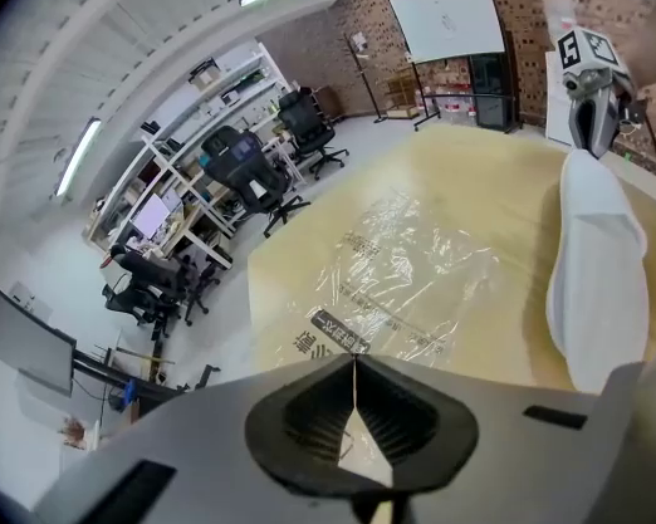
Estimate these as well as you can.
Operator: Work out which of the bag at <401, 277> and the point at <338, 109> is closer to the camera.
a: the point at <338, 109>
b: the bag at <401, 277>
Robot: b: the bag at <401, 277>
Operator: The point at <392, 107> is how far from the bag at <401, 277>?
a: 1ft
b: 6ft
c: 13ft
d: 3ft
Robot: c: 13ft
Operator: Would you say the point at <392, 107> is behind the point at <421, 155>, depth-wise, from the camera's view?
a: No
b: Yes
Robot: b: Yes
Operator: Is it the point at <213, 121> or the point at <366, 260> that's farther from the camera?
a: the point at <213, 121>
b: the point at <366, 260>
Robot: a: the point at <213, 121>
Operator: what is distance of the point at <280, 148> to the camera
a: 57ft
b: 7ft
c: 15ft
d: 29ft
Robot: b: 7ft
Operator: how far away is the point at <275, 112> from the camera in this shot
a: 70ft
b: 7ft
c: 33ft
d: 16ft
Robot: b: 7ft
